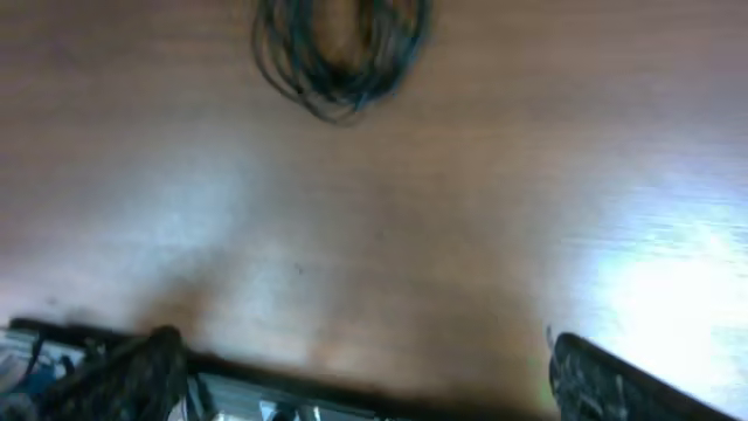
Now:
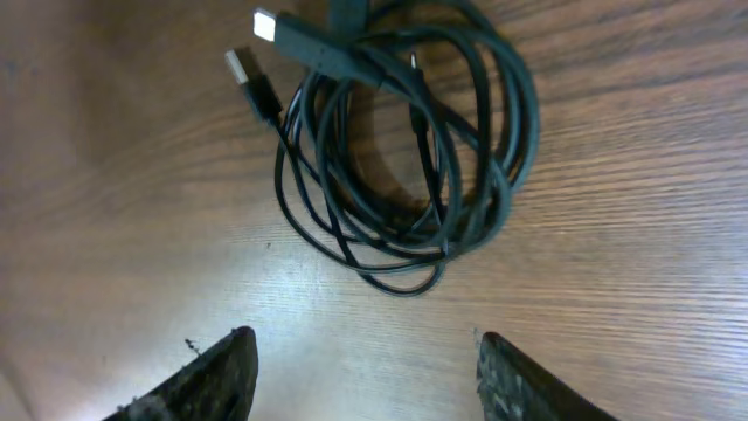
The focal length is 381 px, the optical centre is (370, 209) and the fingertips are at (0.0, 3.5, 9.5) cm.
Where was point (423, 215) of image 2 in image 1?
[356, 79]
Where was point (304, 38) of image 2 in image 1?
out of view
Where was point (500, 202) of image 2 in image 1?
[399, 71]
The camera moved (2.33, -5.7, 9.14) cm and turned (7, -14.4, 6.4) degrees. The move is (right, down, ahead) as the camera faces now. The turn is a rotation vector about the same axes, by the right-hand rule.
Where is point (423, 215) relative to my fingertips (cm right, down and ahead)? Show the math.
In image 1: (356, 79)
Lens distortion: small
Corrected for the turn = (356, 79) rotated by (-7, 14.4, -6.4) degrees = (440, 124)
Disparity in y = 124 - 215 = -91 px
Pixels from centre = 124 - 209 = -85 px
Depth = (focal length * move down - pixels from centre * move ahead) / disparity = (381 * (-5.7) - (-85) * 9.14) / (-91) = (-2171.7 - (-776.9)) / (-91) = -1394.8 / (-91) = 15.3 cm
Right of the camera = (x - centre x) * depth / focal length = (423 - 370) * 15.3 / 381 = 2.1 cm
Down from the camera = (y - centre y) * depth / focal length = (215 - 209) * 15.3 / 381 = 0.2 cm
Offset = (right, down, depth) - fingertips = (2.1, 0.2, 15.3) - (0.0, 3.5, 9.5) = (2.1, -3.3, 5.8) cm
Would closing now pinch that exact spot? no
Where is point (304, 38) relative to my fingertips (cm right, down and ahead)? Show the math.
In image 1: out of view, so can't triangulate
Depth: about 11.0 cm
Right of the camera = (x - centre x) * depth / focal length = (304 - 370) * 11.0 / 381 = -1.9 cm
Down from the camera = (y - centre y) * depth / focal length = (38 - 209) * 11.0 / 381 = -4.9 cm
Offset = (right, down, depth) - fingertips = (-1.9, -4.9, 11.0) - (0.0, 3.5, 9.5) = (-1.9, -8.4, 1.5) cm
Would closing now pinch that exact spot? no
